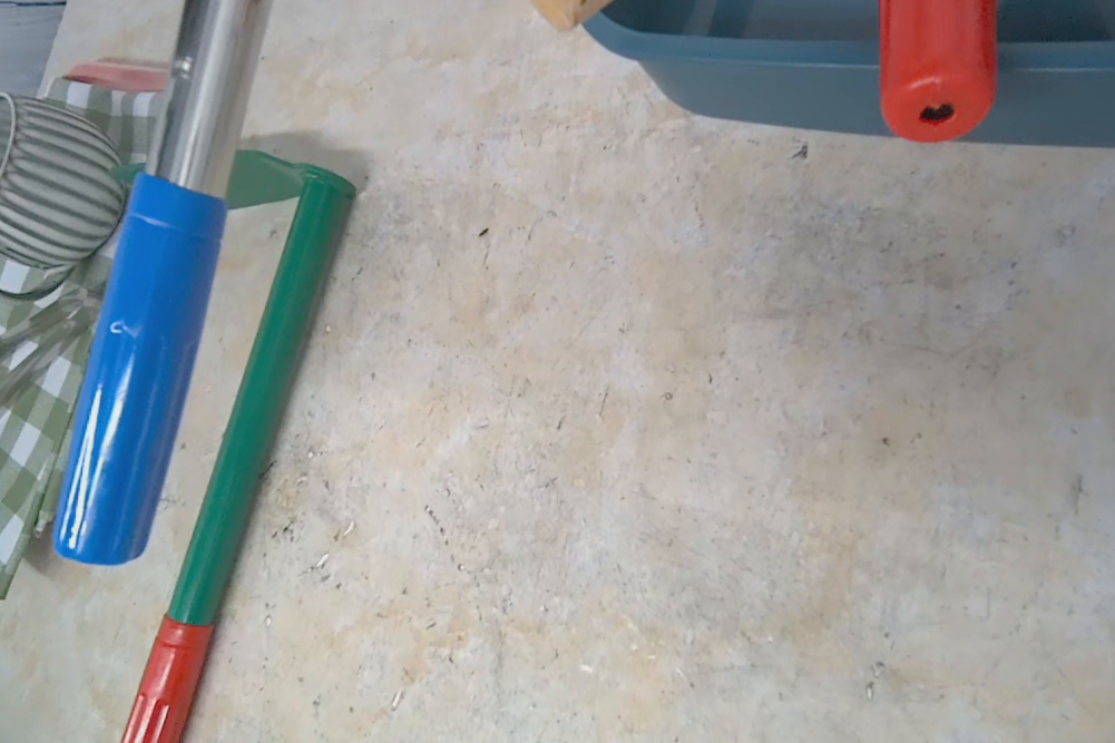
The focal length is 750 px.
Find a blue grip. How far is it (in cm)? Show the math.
Position in the image: (123, 437)
Endpoints: (91, 563), (184, 189)
Apparent span = √((184 − 91)² + (563 − 189)²) = 385 px
Physical span ≈ 10.0 cm
Distance from the camera = focal length × physical span / apparent span = 750 × 10.0 / 385 = 19.5 cm
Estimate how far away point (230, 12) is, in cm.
19.9
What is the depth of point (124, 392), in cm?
20.5
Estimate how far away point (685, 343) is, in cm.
29.7
